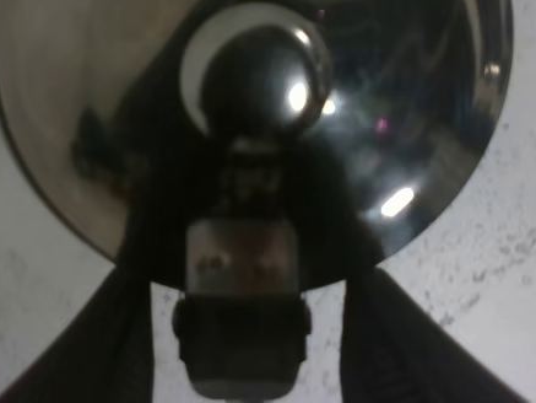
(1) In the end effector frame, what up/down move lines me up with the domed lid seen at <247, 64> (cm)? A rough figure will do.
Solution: up: 4
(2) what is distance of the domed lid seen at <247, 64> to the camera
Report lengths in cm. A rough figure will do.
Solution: 10
